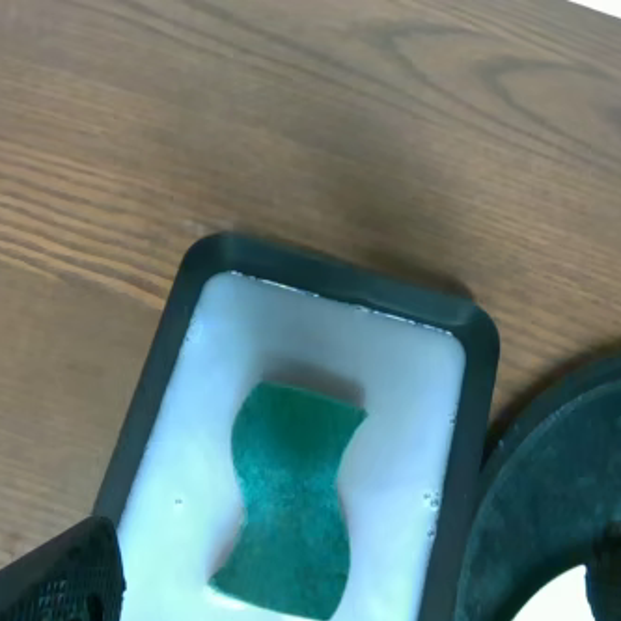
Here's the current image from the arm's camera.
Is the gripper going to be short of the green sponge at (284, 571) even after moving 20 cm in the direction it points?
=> no
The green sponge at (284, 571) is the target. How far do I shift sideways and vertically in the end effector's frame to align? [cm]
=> left: 3.6, down: 16.9
